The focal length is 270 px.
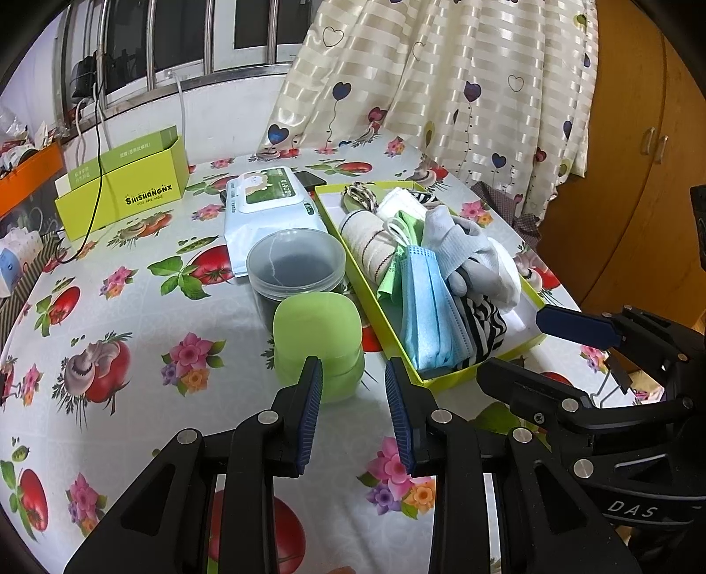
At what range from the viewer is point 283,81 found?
1.433ft

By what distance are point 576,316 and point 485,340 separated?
0.233 feet

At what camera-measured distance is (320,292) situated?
0.520ft

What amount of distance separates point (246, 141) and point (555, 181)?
920 millimetres

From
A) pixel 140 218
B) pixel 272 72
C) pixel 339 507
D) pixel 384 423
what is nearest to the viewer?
pixel 339 507

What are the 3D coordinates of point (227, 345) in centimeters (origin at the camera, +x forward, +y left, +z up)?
(19.6, 9.8, -3.8)

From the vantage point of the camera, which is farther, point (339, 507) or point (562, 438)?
point (339, 507)

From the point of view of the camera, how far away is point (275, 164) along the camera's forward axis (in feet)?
1.635

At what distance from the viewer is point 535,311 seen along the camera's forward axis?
214mm

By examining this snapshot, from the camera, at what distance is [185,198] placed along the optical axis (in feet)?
1.259

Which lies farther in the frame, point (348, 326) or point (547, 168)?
point (547, 168)

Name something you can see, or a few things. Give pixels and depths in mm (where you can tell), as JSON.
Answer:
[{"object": "green carton", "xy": [123, 186]}, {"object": "yellow-green tray", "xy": [353, 264]}, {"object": "wipes pack", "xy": [264, 203], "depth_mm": 231}, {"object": "light green jar", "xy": [318, 335], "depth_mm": 138}, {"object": "black-and-white striped cloth", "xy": [483, 322], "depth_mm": 187}, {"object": "rolled beige cloth", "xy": [366, 238], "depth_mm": 227}]

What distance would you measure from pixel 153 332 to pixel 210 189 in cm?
31.3

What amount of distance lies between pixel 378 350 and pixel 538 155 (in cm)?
87.1

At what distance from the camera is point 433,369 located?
0.546 feet

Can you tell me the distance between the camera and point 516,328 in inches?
8.76

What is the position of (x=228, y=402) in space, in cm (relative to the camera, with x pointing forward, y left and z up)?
(16.4, 8.4, -7.2)

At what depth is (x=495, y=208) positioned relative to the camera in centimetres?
61.3
